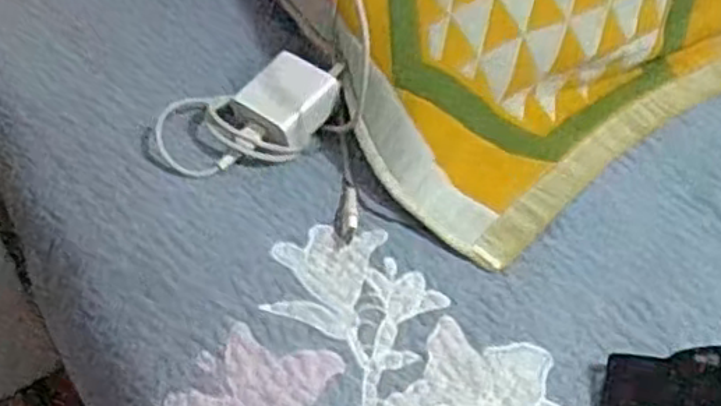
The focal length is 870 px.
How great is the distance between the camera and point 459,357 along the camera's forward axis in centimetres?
41.1

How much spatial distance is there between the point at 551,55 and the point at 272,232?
184 millimetres

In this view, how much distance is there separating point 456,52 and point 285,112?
9.9cm

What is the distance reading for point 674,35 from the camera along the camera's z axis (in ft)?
1.72

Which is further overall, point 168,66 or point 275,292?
point 168,66

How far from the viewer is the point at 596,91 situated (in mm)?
516

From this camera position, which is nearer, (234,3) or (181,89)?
(181,89)

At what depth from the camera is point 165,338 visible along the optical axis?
0.41 metres

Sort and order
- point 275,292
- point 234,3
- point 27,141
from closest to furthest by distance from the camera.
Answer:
point 275,292
point 27,141
point 234,3

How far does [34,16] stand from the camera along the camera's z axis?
0.51 metres

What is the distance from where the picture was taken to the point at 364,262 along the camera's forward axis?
0.44 meters

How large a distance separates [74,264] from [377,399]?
0.17 meters

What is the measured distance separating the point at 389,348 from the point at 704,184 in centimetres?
20.0

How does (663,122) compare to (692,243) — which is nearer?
(692,243)

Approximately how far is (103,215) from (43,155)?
0.06 m

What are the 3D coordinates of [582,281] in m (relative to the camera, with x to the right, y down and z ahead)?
(0.112, 0.039, 0.444)

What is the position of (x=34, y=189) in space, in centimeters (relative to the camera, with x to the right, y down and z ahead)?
(-17.8, -0.8, 46.8)

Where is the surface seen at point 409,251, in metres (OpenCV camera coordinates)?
(0.025, 0.025, 0.444)

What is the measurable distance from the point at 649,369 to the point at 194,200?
0.773 feet

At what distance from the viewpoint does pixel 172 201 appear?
17.72 inches

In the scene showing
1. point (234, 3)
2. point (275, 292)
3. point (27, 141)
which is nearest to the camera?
point (275, 292)

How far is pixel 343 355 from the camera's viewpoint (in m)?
0.41

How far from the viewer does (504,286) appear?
0.44 metres
